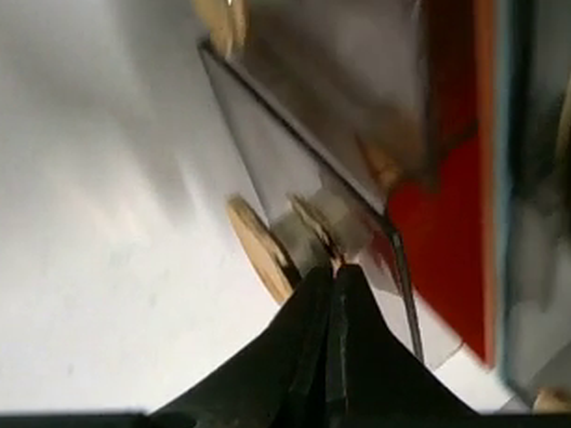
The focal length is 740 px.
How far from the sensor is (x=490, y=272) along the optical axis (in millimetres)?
144

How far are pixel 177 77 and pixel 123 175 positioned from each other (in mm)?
27

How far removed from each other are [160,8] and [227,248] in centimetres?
8.2

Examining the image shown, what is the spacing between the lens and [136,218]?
18.9 centimetres

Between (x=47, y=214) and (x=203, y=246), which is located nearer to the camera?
(x=47, y=214)

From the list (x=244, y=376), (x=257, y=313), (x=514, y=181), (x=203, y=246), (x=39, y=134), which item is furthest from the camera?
(x=257, y=313)

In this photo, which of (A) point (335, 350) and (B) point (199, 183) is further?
(B) point (199, 183)

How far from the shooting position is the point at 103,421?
0.035 metres

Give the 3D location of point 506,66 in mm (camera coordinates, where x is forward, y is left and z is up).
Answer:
(92, -29, 19)

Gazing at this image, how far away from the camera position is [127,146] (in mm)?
172

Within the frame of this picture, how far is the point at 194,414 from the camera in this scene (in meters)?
0.078

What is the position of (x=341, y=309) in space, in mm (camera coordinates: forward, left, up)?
(114, -9, -15)

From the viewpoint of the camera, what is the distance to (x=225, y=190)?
0.660 feet

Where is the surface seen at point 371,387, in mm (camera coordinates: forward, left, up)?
(84, -10, -20)

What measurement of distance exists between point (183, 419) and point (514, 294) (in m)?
0.087

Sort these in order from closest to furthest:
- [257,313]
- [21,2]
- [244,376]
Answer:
[244,376], [21,2], [257,313]

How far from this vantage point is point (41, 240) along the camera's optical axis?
0.576 ft

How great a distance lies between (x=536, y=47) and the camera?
0.281 feet

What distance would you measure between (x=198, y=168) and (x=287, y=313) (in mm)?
82

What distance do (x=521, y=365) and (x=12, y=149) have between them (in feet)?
0.392

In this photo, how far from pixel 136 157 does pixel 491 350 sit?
0.095 m

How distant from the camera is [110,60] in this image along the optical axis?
6.12 inches

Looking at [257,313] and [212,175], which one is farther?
[257,313]
